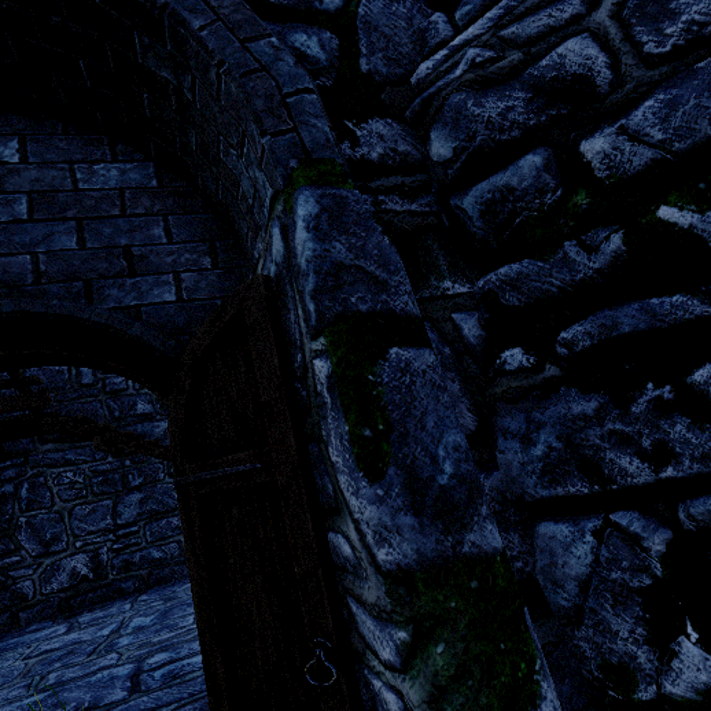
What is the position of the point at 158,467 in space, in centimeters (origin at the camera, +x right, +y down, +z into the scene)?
(-391, 221, 845)

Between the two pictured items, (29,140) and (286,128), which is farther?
(29,140)

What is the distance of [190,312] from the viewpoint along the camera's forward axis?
98.4 inches

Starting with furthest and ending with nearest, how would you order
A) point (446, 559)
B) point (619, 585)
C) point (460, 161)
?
point (460, 161) > point (619, 585) > point (446, 559)

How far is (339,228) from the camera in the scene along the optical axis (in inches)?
62.0

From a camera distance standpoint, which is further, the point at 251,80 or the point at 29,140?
the point at 29,140

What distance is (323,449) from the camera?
172 centimetres

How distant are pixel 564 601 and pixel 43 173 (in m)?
3.31

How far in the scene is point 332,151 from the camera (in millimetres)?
1808

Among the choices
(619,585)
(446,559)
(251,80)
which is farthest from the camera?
(251,80)

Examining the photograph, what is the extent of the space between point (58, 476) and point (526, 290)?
9046 mm

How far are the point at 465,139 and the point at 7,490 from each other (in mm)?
9439

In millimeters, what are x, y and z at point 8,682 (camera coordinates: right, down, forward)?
(-4070, 3833, 4895)

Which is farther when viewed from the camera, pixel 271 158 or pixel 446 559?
pixel 271 158

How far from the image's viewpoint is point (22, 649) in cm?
597

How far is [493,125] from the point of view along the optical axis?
1814 millimetres

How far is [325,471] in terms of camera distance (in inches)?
68.1

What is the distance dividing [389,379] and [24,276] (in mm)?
2113

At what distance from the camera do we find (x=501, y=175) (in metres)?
1.85

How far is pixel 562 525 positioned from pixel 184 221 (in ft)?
8.20

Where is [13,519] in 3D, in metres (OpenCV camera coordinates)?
(-6.13, 2.93, 7.48)

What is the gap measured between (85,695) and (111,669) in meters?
0.51

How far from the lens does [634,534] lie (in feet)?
5.21
